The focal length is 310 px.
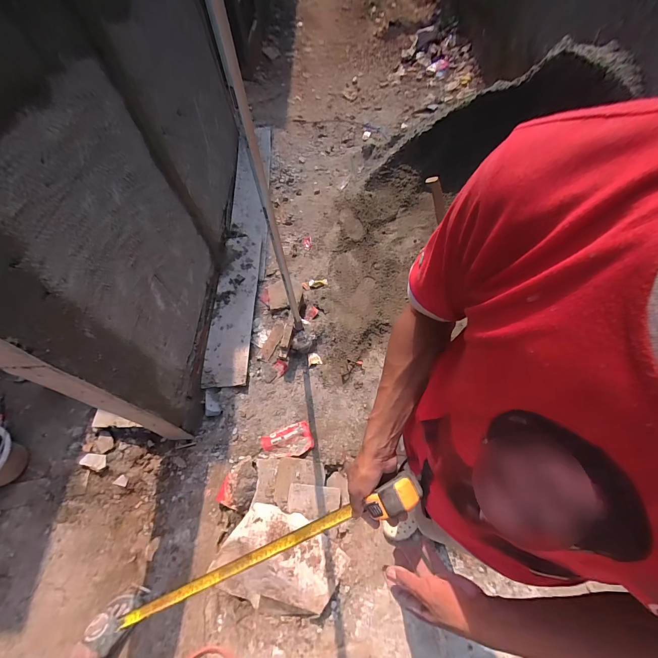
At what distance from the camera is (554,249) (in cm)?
19.0

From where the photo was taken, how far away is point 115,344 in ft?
3.243

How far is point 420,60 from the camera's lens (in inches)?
74.82

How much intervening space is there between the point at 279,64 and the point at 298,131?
1.972ft

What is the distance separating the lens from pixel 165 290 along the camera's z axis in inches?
51.21

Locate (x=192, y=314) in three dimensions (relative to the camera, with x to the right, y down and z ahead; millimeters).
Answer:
(-636, -69, 1437)

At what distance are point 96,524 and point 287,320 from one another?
105.1 centimetres

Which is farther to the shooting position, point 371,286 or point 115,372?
point 371,286

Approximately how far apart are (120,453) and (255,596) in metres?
0.749

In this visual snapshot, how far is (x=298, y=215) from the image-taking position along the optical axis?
1.907 meters

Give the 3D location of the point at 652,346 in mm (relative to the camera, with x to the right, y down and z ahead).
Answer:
(164, 9, 156)

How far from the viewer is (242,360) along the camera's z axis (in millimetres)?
1482

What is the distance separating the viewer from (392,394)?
1.517 feet

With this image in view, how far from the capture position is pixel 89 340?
2.888 ft

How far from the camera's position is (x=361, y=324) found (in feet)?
4.865

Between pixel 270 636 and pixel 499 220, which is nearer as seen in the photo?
pixel 499 220

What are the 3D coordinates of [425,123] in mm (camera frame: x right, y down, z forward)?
(495, -1056, 1594)

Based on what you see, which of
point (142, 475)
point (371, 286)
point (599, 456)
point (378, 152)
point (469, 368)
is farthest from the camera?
point (378, 152)

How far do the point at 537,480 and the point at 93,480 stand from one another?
1.484 metres

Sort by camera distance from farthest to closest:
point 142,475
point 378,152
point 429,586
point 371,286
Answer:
point 378,152 > point 371,286 > point 142,475 > point 429,586

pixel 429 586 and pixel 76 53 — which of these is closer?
pixel 429 586

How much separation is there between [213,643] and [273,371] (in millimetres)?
950
